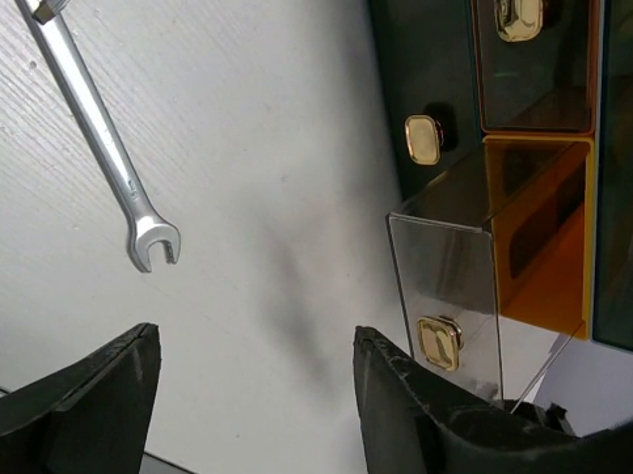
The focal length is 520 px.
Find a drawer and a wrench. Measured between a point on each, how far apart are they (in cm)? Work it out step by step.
Drawer: pixel (535, 11), depth ≈ 27.9 cm
Wrench: pixel (150, 228), depth ≈ 29.2 cm
Difference across the image ≈ 24.5 cm
Depth difference = 29.2 − 27.9 = 1.3 cm
Distance = √(difference across the image² + depth difference²) = √(24.5² + 1.3²) = 24.5 cm
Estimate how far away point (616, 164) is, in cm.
30.8
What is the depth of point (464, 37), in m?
0.330
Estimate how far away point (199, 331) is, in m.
0.338
